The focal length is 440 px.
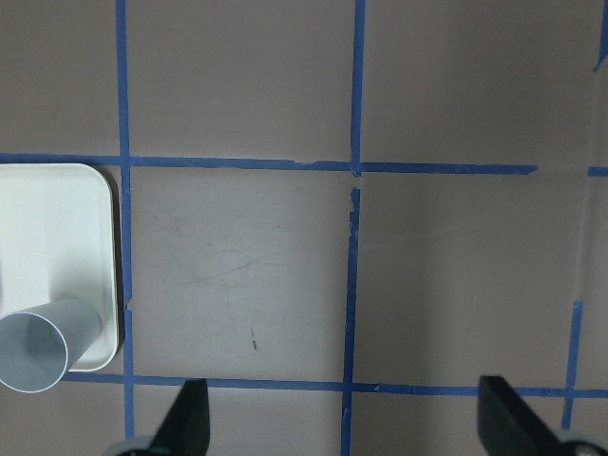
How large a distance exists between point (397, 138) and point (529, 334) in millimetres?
254

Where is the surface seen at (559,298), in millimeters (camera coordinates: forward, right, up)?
(468, 268, -73)

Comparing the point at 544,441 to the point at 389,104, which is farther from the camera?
the point at 389,104

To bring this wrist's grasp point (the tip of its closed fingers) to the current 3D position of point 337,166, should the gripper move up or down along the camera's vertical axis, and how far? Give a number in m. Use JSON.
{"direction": "up", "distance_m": 0.123}

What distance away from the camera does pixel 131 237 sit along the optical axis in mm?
468

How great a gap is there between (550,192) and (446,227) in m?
0.11

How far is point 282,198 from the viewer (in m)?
0.46

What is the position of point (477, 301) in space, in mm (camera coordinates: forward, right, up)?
(470, 182, -77)

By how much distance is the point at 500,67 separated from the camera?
0.44 m

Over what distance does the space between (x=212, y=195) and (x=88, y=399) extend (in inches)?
10.63

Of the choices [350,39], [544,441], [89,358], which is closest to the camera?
[544,441]

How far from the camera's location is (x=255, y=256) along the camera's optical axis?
469 millimetres

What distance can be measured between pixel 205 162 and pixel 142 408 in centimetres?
28.3

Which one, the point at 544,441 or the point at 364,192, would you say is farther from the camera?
the point at 364,192

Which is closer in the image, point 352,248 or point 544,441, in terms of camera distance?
point 544,441

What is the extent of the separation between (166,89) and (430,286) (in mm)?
342

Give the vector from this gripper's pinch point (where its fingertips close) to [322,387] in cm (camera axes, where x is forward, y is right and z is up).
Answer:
(32.4, 0.5, -11.6)

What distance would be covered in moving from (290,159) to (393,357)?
0.790 ft

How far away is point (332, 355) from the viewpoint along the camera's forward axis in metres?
0.48

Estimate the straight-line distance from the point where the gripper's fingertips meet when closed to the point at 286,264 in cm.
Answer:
31.1

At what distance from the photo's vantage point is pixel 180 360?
484 millimetres

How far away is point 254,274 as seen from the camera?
0.47 m

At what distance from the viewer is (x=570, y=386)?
1.571ft

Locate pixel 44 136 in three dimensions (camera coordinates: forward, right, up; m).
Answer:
(0.457, -0.273, 0.097)

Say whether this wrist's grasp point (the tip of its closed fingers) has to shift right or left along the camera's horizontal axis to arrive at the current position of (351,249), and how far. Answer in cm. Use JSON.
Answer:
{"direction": "right", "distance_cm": 3.5}

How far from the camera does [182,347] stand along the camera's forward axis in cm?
48.2

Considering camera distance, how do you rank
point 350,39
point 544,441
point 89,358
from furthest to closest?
point 89,358 > point 350,39 > point 544,441
